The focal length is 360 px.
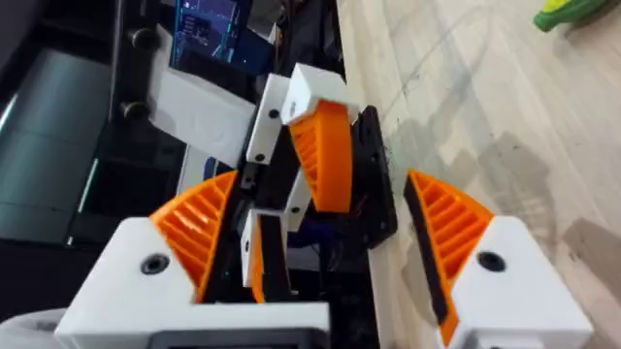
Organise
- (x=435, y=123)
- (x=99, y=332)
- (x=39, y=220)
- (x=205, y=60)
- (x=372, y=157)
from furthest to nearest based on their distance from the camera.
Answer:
(x=39, y=220), (x=372, y=157), (x=435, y=123), (x=205, y=60), (x=99, y=332)

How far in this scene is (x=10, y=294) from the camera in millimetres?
1301

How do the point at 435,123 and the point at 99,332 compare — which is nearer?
the point at 99,332

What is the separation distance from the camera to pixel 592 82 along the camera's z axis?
0.240 m

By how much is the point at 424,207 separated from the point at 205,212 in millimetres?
109

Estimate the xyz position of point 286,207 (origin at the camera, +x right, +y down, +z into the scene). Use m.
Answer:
(-0.025, 0.035, 0.317)

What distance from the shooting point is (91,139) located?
368.8cm

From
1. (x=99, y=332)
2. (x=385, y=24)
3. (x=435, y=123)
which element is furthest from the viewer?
(x=385, y=24)

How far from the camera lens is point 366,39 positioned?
598 millimetres

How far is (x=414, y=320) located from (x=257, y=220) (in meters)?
0.188

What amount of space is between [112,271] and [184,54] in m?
0.226

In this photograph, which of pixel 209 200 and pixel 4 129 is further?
pixel 4 129

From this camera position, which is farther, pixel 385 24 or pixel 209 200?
pixel 385 24

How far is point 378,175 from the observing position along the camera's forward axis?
0.448 m

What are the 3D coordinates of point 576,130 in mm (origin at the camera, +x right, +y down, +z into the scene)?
(180, -27, 243)

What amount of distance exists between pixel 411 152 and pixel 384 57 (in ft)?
0.596

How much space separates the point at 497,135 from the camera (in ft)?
0.999

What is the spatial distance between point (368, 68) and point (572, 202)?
0.389 metres

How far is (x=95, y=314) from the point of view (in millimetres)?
125

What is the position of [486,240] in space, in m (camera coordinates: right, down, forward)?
(0.076, 0.032, 0.158)

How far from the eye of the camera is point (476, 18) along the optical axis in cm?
35.8

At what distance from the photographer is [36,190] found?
3366mm

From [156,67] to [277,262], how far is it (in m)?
0.192
